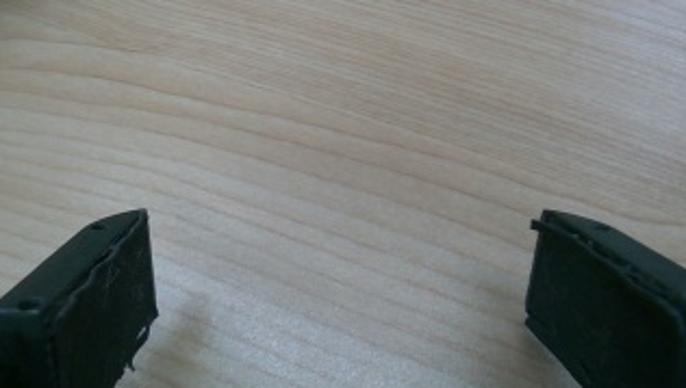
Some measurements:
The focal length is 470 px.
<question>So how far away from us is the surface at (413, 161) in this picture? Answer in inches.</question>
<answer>5.1 in</answer>
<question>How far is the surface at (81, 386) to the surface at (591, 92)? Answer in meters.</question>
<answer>0.149 m</answer>
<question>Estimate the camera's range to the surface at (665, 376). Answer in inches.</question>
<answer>2.6 in</answer>
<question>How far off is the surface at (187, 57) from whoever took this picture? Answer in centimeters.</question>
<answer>14.9 cm</answer>
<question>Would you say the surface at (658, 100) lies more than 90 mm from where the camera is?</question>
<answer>Yes</answer>
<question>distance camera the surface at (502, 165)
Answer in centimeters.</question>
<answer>13.1 cm</answer>
